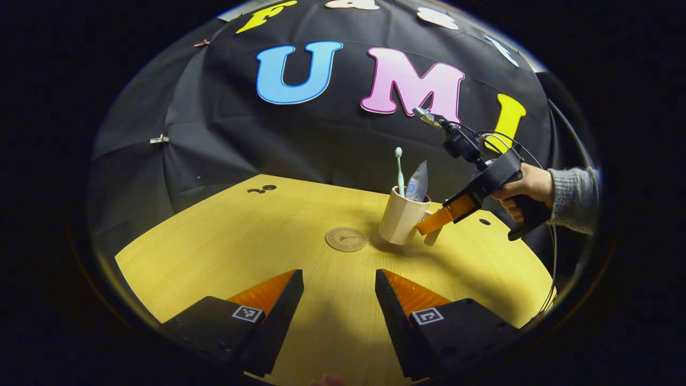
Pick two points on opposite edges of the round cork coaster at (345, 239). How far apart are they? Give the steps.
Real size ≈ 8.9 cm
Opposite edges: (325, 236), (365, 242)
Size in the image = √((365 − 325)² + (242 − 236)²) = 40 px
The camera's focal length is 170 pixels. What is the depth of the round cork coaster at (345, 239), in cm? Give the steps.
Distance = focal length × real size / size in the image = 170 × 8.9 / 40 = 37.8 cm
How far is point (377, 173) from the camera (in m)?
0.618
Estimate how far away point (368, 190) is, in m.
0.661
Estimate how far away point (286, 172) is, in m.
0.667
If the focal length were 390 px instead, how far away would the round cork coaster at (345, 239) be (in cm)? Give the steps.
Distance = focal length × real size / size in the image = 390 × 8.9 / 40 = 86.8 cm
